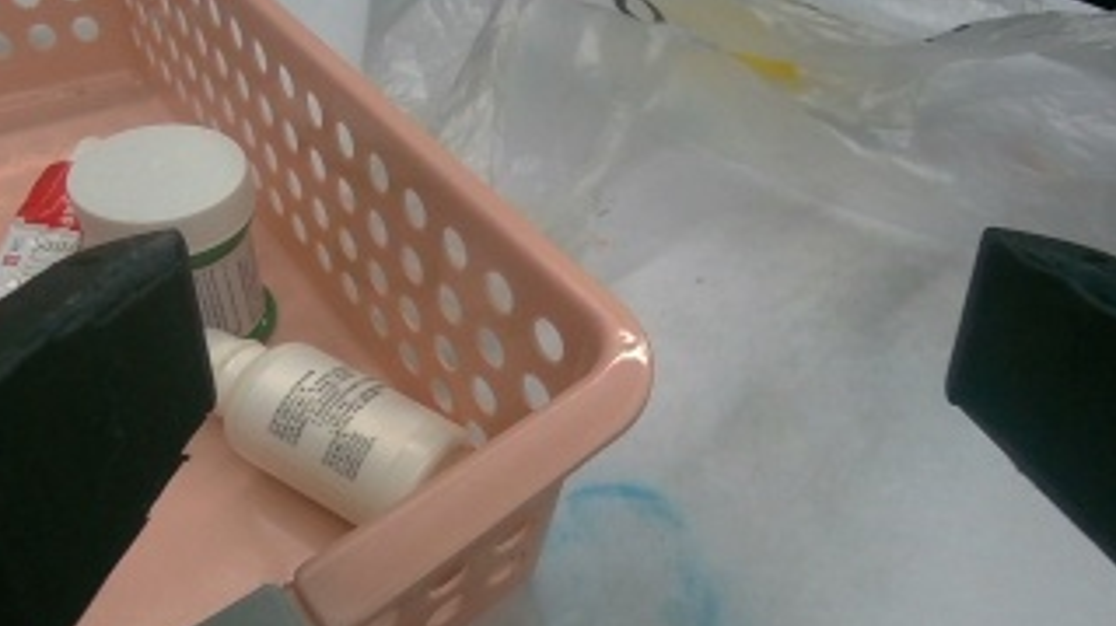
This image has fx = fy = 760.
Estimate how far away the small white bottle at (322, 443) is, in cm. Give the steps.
Actual size: about 2.9 cm
Endpoints: (297, 488), (363, 373)
Apparent size = sqrt((363 - 297)^2 + (488 - 373)^2) = 133 px
Depth = focal length * actual size / apparent size = 760 * 2.9 / 133 = 16.6 cm
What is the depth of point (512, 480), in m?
0.103
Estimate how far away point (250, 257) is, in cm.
19.9
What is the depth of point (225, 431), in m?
0.176
